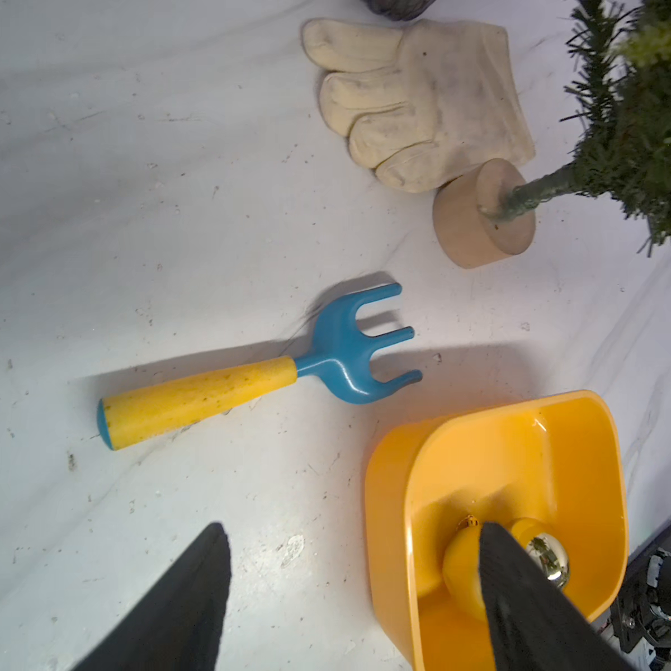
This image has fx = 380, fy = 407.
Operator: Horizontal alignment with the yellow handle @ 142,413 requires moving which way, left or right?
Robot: left
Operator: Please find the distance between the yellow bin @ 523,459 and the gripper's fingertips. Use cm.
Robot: about 32.1 cm
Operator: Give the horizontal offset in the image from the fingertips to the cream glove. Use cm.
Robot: right: 4.9 cm
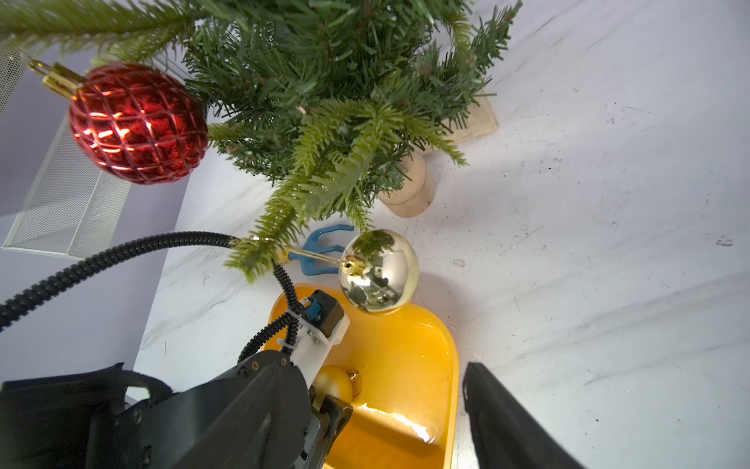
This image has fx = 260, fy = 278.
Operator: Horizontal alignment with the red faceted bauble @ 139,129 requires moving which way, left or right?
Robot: left
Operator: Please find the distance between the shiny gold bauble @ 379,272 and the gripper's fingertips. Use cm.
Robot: about 9.6 cm
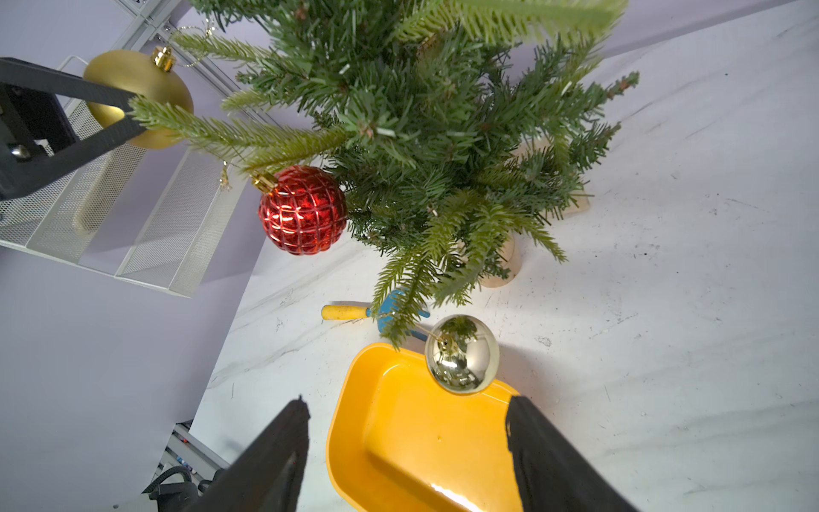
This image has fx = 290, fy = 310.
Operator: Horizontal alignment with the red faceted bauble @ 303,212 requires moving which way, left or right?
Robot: left
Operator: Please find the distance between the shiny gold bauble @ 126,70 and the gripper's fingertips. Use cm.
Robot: about 26.0 cm
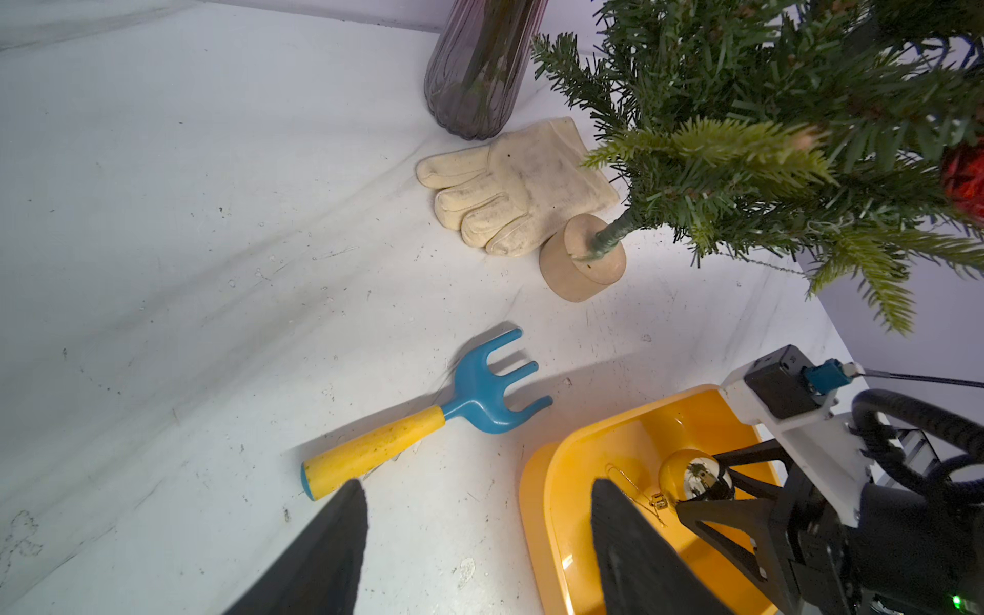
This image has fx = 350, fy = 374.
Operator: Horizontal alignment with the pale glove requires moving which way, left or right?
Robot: right
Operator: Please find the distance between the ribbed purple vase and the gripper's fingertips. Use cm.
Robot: about 35.8 cm
